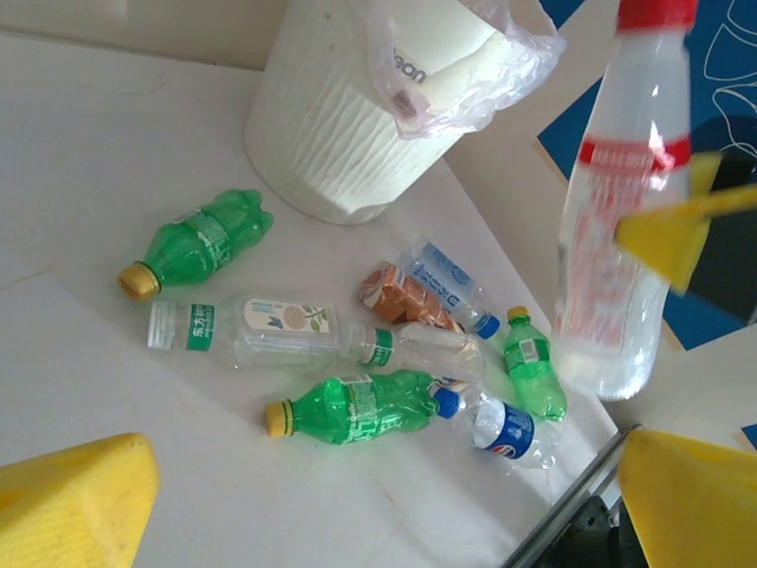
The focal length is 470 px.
1. If the camera photo were rotated 360 degrees, which side of the green bottle seen at (356, 410) would the held bottle seen at (597, 272) appear on: left or right?
A) left
B) right
B
2. Suppose the image were accidentally flipped horizontally. Would the held bottle seen at (597, 272) then show up to the left or right of the green bottle seen at (356, 410)?
A) right
B) left
B
3. For a loop over y counting up from 0 in top-left-origin pixel coordinates, which is reached first, the held bottle seen at (597, 272) or the green bottle seen at (356, 410)?
A) the green bottle
B) the held bottle
B
4. If a horizontal line sweeps up the photo from its bottom edge, which would it touch first, the green bottle seen at (356, 410) or the held bottle seen at (597, 272)?
A) the held bottle
B) the green bottle
B
